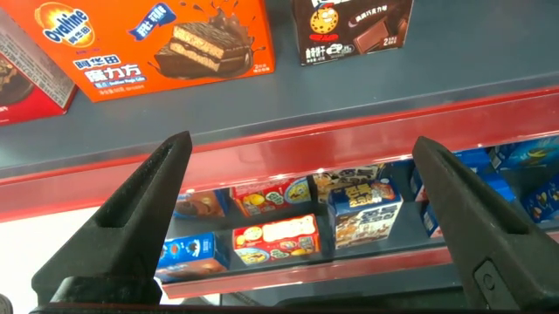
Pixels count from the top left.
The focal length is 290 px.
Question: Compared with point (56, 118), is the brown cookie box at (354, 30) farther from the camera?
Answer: No

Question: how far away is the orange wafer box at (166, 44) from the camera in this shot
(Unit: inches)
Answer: About 9 inches

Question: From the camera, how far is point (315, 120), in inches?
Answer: About 9 inches

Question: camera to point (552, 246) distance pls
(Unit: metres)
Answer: About 0.07 metres

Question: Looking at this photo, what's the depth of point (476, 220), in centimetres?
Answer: About 8 centimetres

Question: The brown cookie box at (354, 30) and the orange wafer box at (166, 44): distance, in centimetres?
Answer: About 15 centimetres

